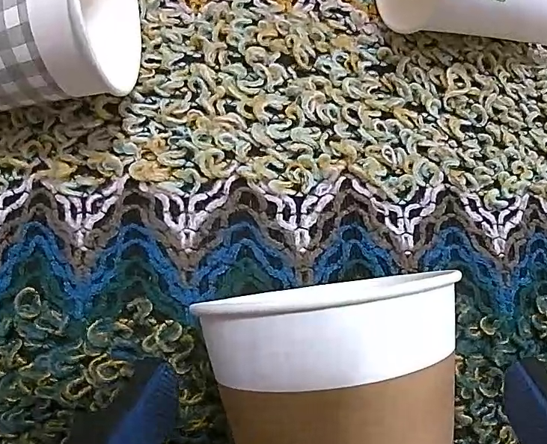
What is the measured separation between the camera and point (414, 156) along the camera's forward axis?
0.563 feet

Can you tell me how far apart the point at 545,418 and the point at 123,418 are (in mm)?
91

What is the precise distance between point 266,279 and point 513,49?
6.38 inches

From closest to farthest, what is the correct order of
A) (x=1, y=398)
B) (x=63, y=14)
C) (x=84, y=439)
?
(x=84, y=439) < (x=63, y=14) < (x=1, y=398)

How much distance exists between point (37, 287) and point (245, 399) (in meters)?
0.097

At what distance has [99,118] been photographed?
165 millimetres

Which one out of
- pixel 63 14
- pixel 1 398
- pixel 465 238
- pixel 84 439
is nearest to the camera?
pixel 84 439

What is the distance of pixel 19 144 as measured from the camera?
16.0 centimetres

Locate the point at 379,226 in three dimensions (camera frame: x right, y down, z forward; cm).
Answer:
(3.9, 0.2, 16.5)

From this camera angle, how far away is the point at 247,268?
0.158 meters

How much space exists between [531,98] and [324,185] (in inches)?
4.45

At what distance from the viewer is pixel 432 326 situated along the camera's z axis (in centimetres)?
9.1

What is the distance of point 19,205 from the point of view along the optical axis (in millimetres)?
156

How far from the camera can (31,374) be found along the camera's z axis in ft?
0.462

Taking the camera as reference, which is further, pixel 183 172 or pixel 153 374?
pixel 183 172

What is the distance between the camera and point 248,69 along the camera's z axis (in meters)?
0.178

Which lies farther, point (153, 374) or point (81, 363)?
point (81, 363)

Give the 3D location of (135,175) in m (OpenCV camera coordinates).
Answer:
(-0.050, -0.017, 0.161)

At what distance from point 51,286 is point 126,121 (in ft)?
0.217

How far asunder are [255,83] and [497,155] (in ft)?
0.341

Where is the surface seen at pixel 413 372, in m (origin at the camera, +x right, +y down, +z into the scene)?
(0.029, 0.031, 0.089)

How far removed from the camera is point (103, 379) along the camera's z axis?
142mm
